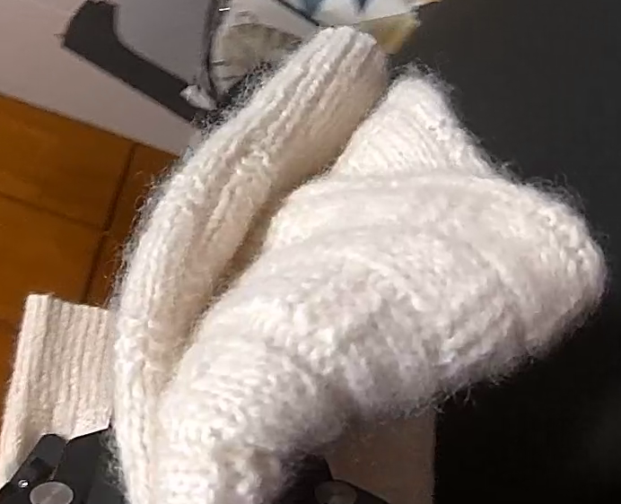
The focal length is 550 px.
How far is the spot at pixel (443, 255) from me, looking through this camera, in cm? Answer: About 10.1 cm from the camera.
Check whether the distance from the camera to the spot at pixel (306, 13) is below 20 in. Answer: No.
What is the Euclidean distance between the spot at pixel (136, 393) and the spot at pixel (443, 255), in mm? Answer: Somewhere around 63 mm.
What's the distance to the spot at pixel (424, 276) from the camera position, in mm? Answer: Roughly 99 mm from the viewpoint.
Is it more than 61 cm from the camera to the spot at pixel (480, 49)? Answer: No.
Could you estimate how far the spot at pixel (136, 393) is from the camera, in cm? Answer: That's 9.8 cm.
